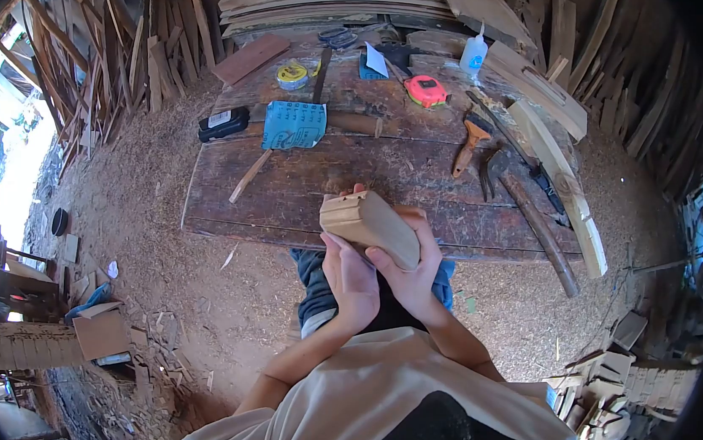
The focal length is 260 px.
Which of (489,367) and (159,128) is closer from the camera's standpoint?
(489,367)

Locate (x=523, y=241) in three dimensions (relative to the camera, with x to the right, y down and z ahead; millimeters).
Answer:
(300, 37, 376)

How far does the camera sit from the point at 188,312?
114.7cm

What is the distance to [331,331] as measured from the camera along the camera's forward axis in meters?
0.309

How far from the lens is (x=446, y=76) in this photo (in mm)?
469

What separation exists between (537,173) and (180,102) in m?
2.052

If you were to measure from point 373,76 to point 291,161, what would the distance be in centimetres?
24.8

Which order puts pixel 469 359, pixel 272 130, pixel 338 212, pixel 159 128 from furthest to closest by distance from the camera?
1. pixel 159 128
2. pixel 272 130
3. pixel 469 359
4. pixel 338 212

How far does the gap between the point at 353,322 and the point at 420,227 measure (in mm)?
136

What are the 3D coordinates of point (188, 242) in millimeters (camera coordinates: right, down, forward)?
(-908, 130, 1240)

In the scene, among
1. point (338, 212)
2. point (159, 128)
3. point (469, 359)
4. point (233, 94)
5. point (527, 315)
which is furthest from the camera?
point (159, 128)

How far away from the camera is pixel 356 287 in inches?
9.96

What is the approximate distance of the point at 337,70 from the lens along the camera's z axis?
1.538 ft

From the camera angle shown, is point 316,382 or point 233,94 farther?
point 233,94

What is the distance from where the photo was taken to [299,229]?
0.382 m

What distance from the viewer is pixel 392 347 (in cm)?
38.7

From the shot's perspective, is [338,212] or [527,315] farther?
[527,315]

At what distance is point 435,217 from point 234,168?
341 millimetres

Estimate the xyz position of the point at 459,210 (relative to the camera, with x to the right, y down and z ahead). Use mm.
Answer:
(174, -15, 390)

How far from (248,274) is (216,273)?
181 mm

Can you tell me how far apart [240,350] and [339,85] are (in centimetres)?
127.2

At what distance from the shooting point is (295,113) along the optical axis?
40.5cm

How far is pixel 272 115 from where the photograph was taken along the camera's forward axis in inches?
15.93
